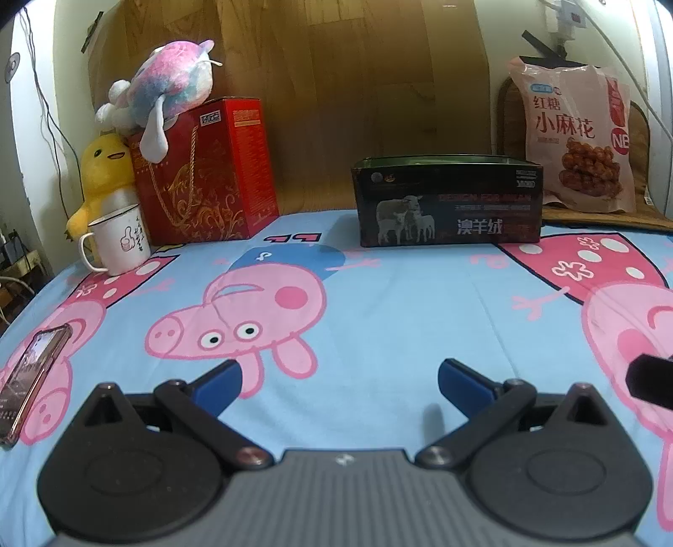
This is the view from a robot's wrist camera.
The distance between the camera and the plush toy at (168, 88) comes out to twelve inches.
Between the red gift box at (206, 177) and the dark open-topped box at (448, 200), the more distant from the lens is the red gift box.
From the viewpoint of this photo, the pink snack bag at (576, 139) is thirteen inches away.
